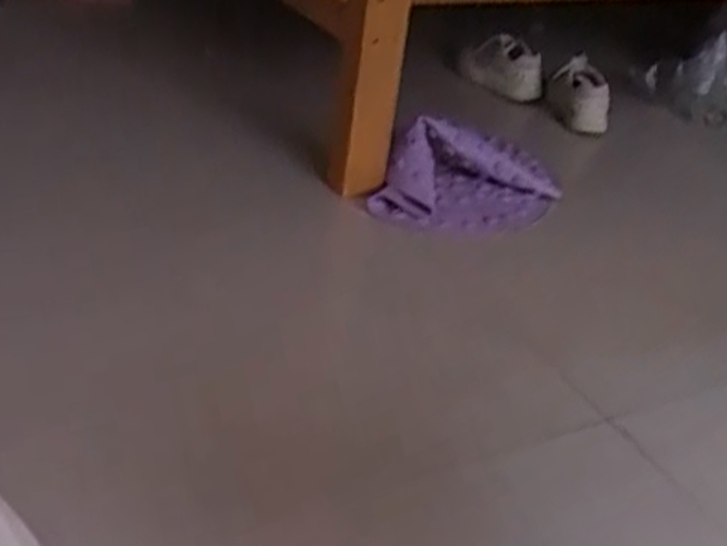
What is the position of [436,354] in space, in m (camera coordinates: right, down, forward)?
(0.093, 0.104, 1.174)

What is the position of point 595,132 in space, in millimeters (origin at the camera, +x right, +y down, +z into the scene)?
(457, -276, 1826)

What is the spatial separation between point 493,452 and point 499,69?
106.6 cm

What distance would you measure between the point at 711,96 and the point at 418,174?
804 millimetres

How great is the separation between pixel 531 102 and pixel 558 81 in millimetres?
89

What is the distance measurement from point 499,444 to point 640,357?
28.3 cm

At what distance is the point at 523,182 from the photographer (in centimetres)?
151.2

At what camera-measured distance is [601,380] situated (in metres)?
1.143

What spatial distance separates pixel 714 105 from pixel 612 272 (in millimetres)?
736

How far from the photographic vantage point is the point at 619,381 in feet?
3.760

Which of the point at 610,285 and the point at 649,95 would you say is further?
the point at 649,95

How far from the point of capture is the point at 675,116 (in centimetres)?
186.9

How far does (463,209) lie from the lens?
146.3cm

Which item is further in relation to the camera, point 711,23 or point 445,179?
point 711,23

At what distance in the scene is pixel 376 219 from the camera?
4.923 feet

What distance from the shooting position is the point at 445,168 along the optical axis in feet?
4.918

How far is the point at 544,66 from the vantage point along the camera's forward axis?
6.144 ft

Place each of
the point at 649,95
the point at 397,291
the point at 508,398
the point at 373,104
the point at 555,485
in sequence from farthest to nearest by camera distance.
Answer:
the point at 649,95
the point at 373,104
the point at 397,291
the point at 508,398
the point at 555,485

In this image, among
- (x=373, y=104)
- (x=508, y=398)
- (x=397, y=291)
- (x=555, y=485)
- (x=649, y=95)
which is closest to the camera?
(x=555, y=485)

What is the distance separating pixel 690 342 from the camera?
1.244m

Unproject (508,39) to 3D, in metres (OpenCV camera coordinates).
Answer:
(0.290, -0.465, 1.849)

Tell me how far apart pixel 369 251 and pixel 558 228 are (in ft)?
0.992

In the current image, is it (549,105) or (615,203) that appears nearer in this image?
(615,203)
